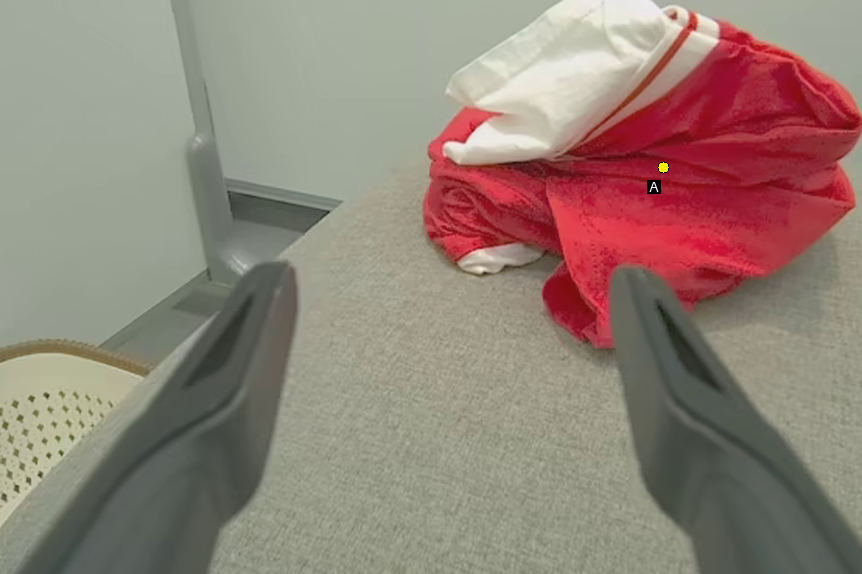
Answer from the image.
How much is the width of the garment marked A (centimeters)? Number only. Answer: 18.1
